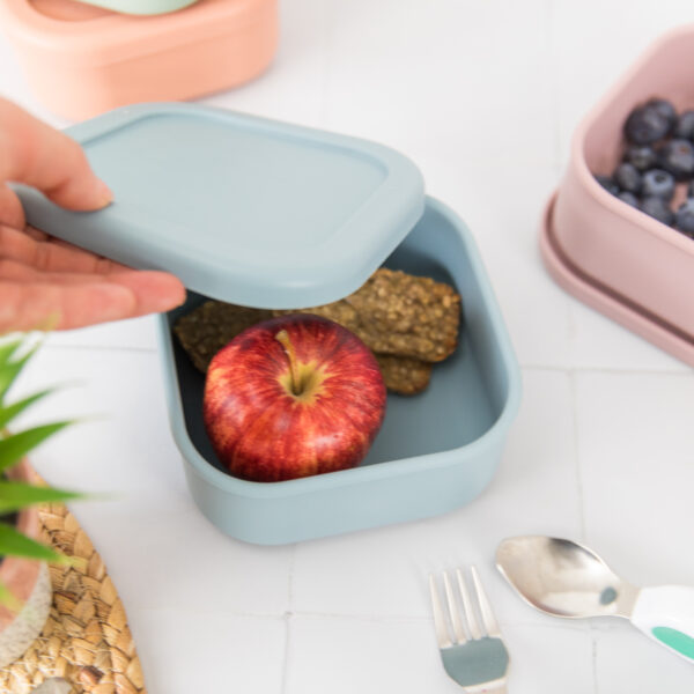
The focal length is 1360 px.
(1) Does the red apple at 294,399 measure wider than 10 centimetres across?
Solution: No
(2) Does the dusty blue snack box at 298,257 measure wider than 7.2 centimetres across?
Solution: Yes
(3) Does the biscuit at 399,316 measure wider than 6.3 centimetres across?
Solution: No
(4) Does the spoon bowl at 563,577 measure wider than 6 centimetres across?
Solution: No
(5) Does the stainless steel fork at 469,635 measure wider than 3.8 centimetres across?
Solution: No
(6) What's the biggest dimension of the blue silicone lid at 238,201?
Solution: I make the blue silicone lid at 238,201 about 14.7 centimetres.
